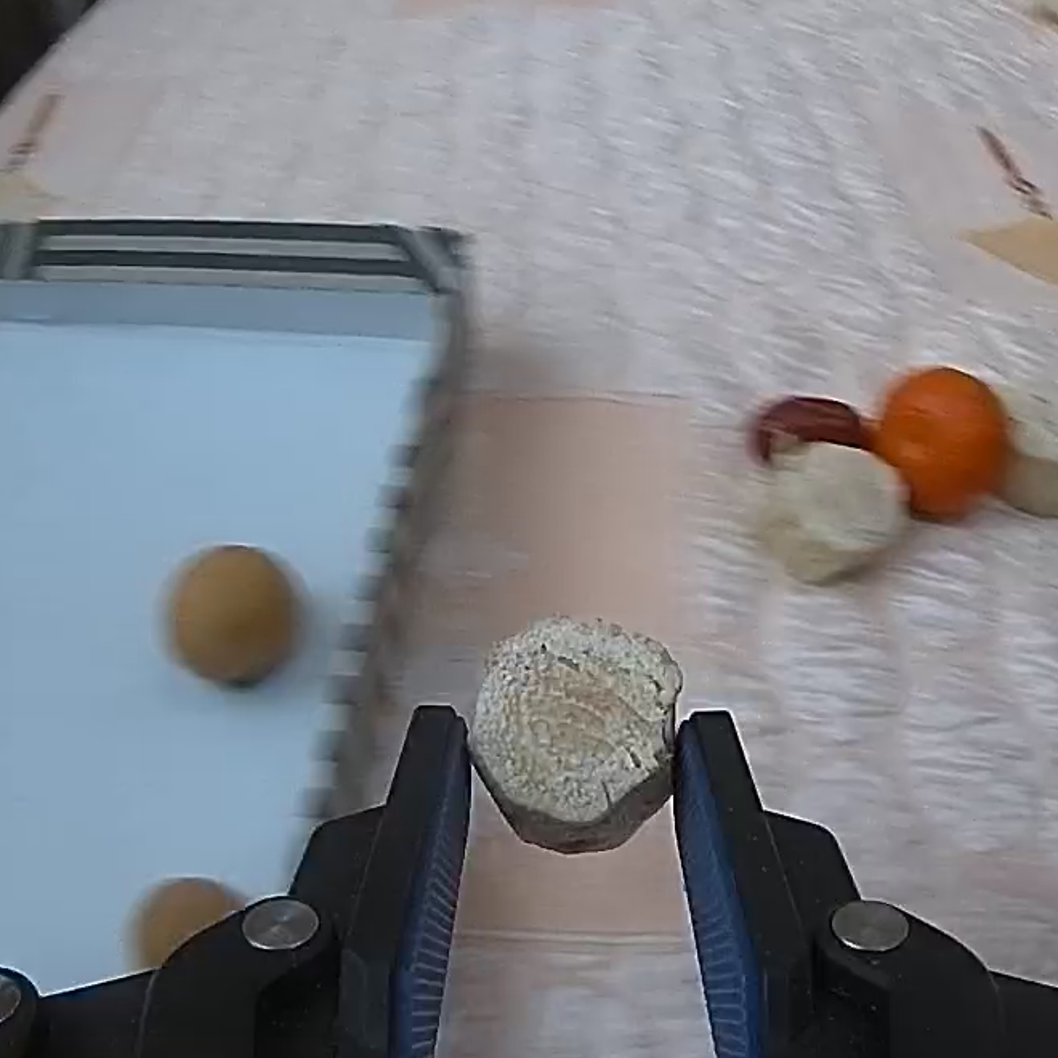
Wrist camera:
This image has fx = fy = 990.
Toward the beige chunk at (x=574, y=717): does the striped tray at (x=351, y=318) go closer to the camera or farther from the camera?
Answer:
closer
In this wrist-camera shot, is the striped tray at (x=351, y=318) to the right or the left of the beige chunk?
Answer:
left
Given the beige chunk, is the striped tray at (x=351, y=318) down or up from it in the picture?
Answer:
up
